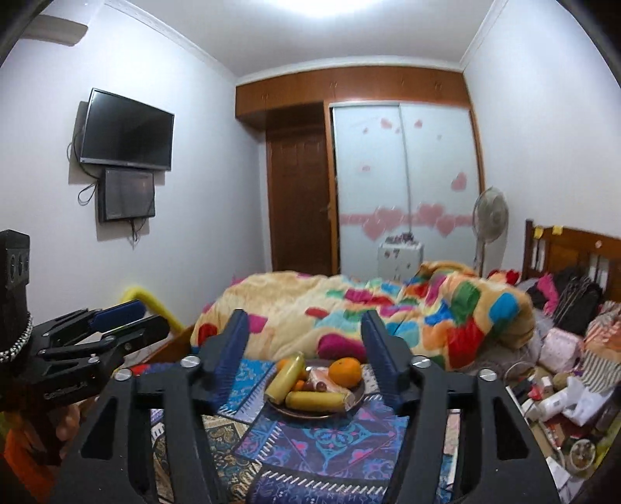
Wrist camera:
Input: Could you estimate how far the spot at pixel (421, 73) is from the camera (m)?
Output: 1.68
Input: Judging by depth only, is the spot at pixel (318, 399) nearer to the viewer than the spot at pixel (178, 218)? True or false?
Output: True
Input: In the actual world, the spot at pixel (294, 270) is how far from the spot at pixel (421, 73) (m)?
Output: 2.81
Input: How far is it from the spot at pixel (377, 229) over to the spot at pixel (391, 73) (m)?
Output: 1.64
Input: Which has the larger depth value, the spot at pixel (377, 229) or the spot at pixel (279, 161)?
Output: spot at pixel (279, 161)
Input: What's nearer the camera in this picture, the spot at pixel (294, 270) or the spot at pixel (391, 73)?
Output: spot at pixel (391, 73)
